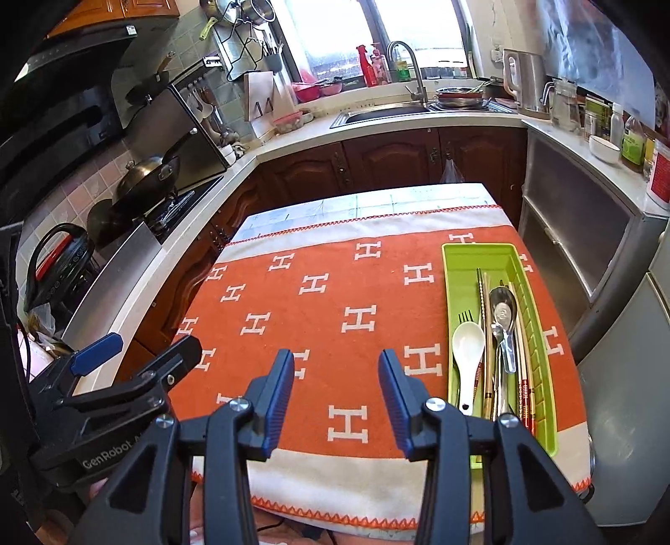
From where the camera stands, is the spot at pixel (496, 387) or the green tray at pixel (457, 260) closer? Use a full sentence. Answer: Out of the spot at pixel (496, 387) and the green tray at pixel (457, 260), closest to the camera is the spot at pixel (496, 387).
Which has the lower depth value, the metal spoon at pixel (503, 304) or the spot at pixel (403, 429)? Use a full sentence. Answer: For the metal spoon at pixel (503, 304) versus the spot at pixel (403, 429), closer to the camera is the spot at pixel (403, 429).
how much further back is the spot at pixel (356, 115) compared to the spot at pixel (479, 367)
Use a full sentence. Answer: How much farther the spot at pixel (356, 115) is than the spot at pixel (479, 367) from the camera: 31.3 in.
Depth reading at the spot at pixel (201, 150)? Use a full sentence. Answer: In camera coordinates, the spot at pixel (201, 150) has a depth of 31.3 in.
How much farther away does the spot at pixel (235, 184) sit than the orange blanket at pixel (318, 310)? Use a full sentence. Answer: The depth of the spot at pixel (235, 184) exceeds that of the orange blanket at pixel (318, 310) by 15.0 in.
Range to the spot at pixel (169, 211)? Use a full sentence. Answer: The spot at pixel (169, 211) has a depth from the camera of 27.2 in.
